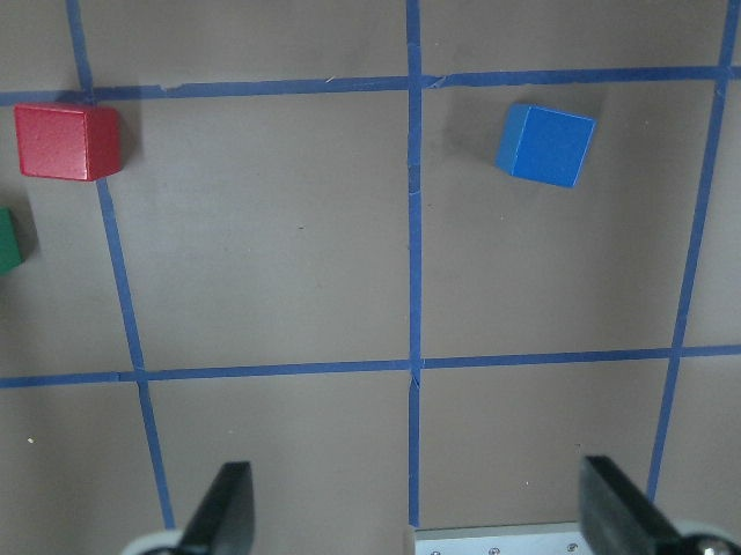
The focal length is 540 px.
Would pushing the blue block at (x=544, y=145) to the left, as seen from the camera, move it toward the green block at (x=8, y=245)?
Yes
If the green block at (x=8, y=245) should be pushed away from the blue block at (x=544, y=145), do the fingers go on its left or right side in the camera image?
Right
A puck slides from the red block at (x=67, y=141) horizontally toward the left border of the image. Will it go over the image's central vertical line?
No
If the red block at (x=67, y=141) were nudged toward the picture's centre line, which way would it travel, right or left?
Right
